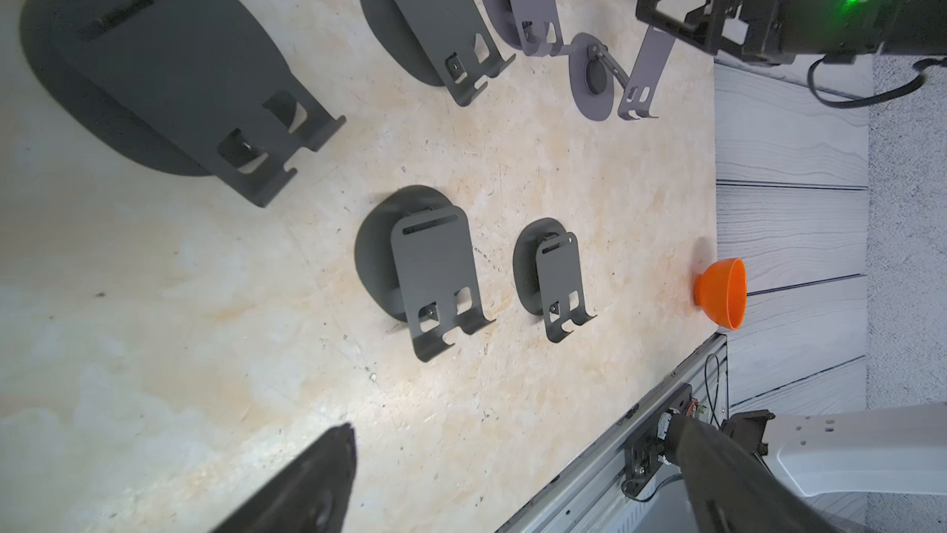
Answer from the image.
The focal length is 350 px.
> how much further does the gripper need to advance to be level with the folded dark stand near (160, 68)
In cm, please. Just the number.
8.9
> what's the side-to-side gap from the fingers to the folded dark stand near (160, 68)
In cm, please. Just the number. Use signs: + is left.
+13.8
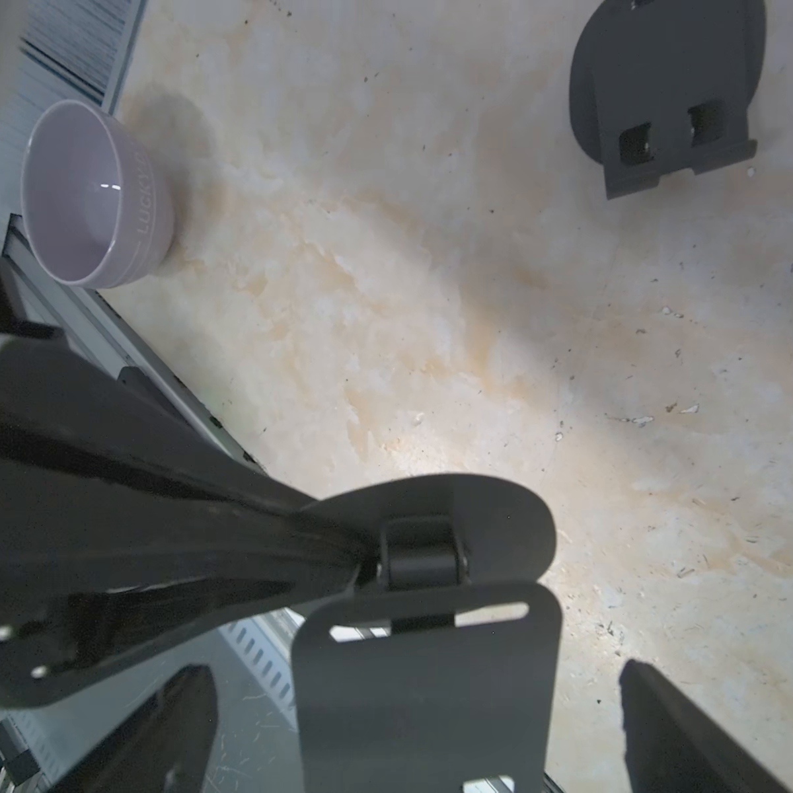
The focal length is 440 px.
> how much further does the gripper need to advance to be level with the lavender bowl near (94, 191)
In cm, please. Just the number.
32.7
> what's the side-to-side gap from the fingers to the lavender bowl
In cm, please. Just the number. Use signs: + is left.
+26.1
